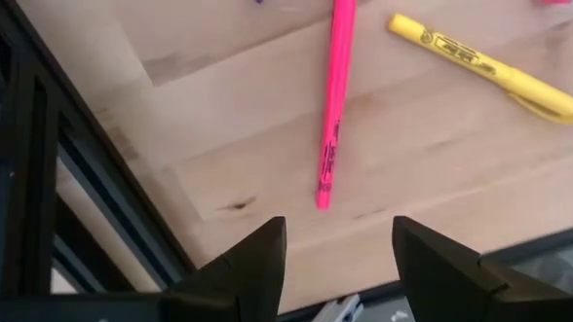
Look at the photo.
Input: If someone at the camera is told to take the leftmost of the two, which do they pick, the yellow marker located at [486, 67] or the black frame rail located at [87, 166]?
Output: the black frame rail
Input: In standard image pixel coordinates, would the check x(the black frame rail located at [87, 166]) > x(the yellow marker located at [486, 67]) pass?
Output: no
